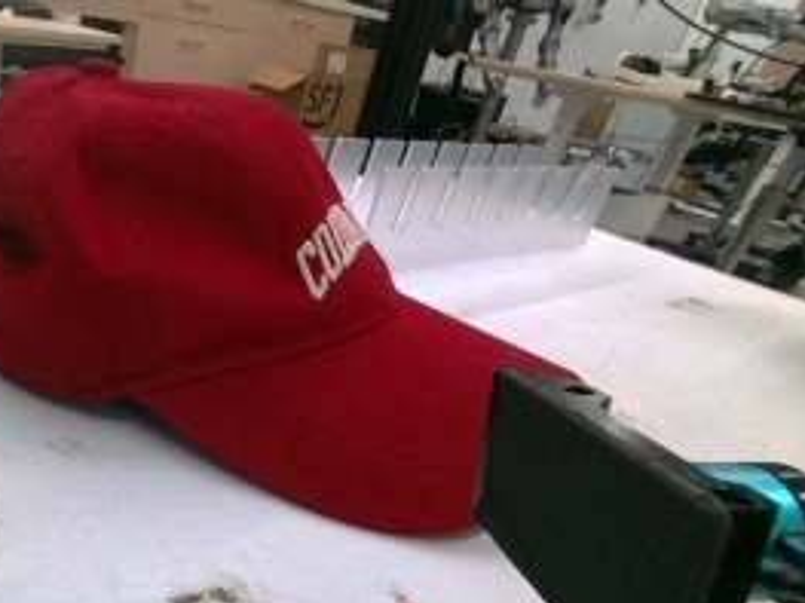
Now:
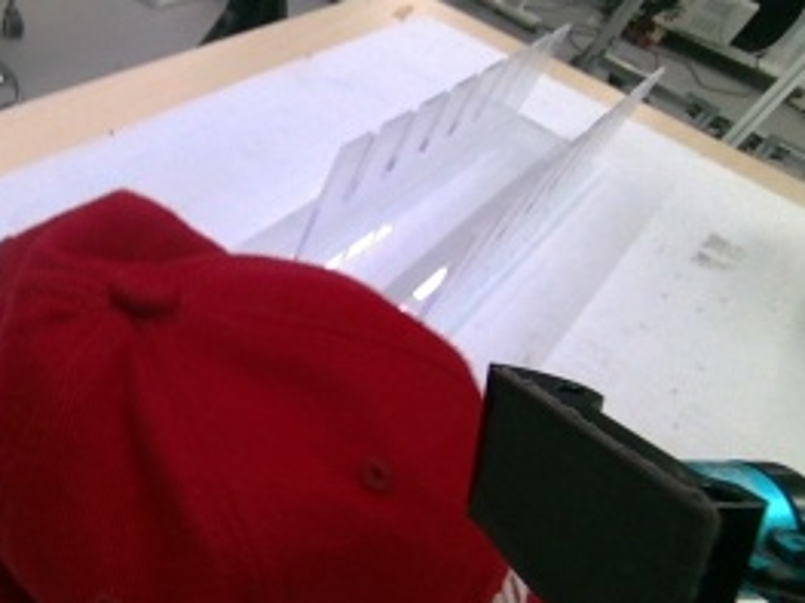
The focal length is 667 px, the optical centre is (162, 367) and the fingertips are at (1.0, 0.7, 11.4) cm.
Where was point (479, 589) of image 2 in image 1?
[292, 230]
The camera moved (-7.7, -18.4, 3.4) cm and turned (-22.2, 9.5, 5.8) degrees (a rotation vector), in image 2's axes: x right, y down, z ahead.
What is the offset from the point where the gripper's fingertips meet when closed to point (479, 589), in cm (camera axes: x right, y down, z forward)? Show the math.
Same point in image 1: (292, 230)
Lens distortion: small
Without the rotation = (292, 230) rotated by (22.2, -9.5, -5.8) degrees = (160, -83)
Parallax in y = -83 - 589 = -672 px
Pixels from centre = -83 - 367 = -450 px
Depth = (focal length * move down - pixels from centre * move ahead) / parallax = (667 * (-18.4) - (-450) * 3.4) / (-672) = (-12272.8 - (-1530)) / (-672) = -10742.8 / (-672) = 16.0 cm
Right of the camera = (x - centre x) * depth / focal length = (479 - 162) * 16.0 / 667 = 7.6 cm
Down from the camera = (y - centre y) * depth / focal length = (589 - 367) * 16.0 / 667 = 5.3 cm
Offset = (right, down, depth) - fingertips = (7.6, 5.3, 16.0) - (1.0, 0.7, 11.4) = (6.6, 4.6, 4.6) cm
Would closing now pinch that exact spot? no
